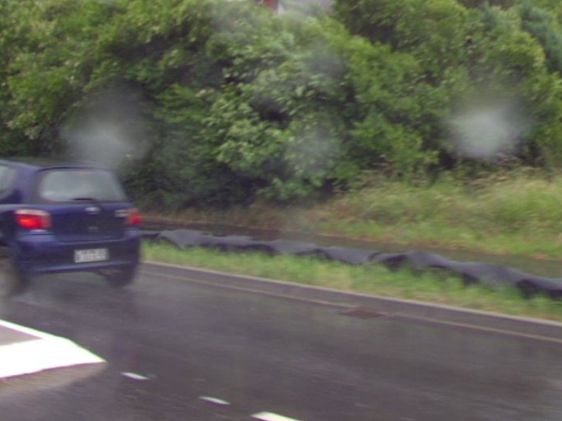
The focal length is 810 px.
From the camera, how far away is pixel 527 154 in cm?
1684

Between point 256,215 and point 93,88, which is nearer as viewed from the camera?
point 256,215

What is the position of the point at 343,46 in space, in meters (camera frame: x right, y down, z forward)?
(1.11, -2.84, 14.29)

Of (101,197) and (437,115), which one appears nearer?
(101,197)

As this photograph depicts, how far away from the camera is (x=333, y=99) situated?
14.9 meters

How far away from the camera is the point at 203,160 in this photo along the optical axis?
1462 cm

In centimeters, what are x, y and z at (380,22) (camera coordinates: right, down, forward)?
(199, -367, 1604)

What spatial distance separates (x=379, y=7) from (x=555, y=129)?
4.85 m

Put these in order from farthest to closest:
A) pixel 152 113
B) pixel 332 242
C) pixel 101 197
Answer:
1. pixel 152 113
2. pixel 332 242
3. pixel 101 197

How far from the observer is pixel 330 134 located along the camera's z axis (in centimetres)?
1450

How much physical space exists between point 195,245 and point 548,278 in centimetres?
539

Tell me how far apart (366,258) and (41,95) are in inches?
294

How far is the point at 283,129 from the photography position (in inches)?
576

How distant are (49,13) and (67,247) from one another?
11.5 meters

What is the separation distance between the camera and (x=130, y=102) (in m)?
15.4

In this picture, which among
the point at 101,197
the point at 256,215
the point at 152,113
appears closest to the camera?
the point at 101,197

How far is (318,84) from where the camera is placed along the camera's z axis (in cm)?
1428

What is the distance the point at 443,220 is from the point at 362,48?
3781mm

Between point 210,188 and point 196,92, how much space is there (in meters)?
1.73

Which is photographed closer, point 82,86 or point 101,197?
point 101,197

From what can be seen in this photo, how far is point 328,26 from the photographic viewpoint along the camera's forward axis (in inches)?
644

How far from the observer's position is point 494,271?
12314 mm

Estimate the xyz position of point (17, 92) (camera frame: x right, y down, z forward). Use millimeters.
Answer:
(-5204, -2276, 16181)
